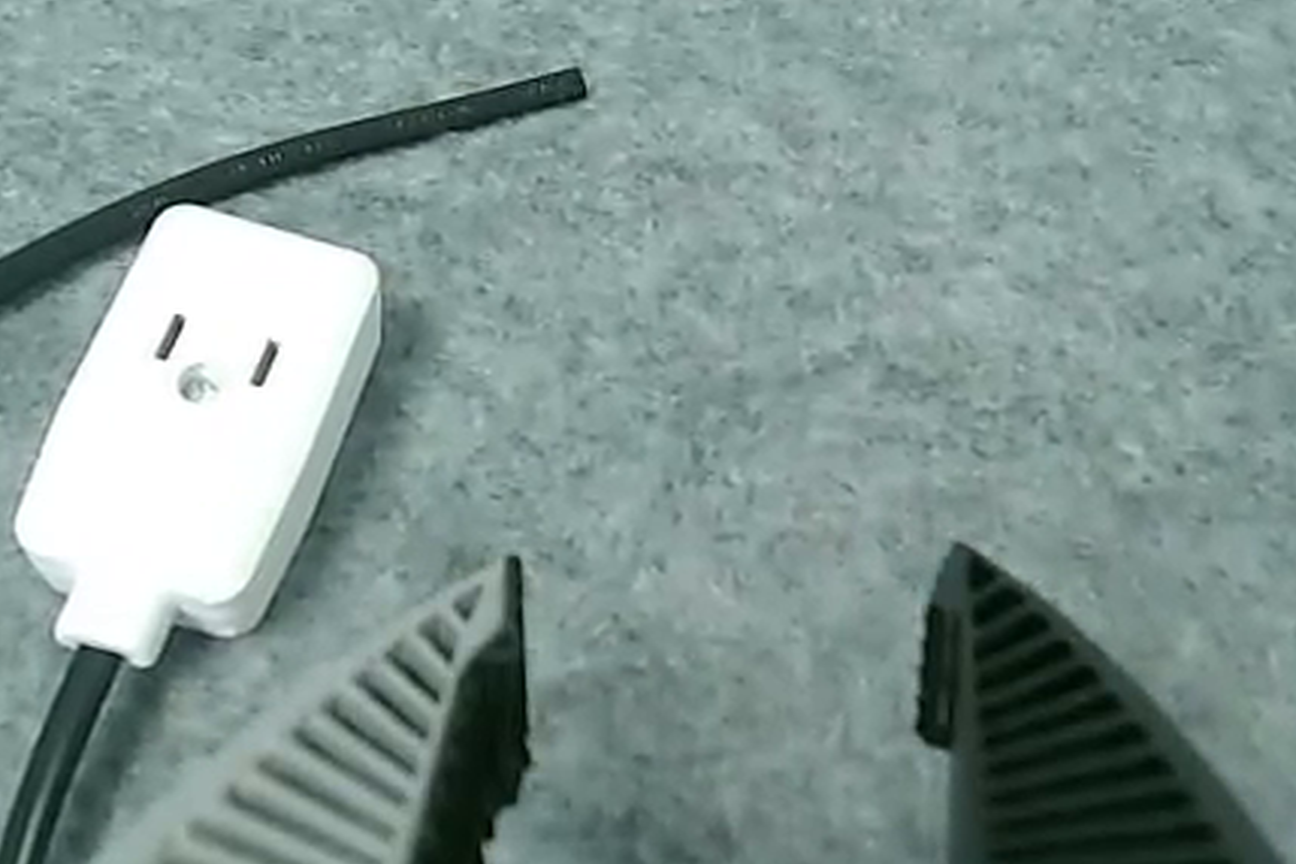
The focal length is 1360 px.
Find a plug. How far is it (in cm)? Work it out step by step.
Position in the image: (209, 400)
Opposite edges: (107, 651), (277, 231)
Apparent span = √((277 - 107)² + (651 - 231)²) = 453 px
True span ≈ 5.4 cm
Distance = focal length · true span / apparent span = 1360 · 5.4 / 453 = 16.2 cm
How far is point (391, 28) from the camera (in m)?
0.221
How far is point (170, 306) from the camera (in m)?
0.166
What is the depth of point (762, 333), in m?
0.203
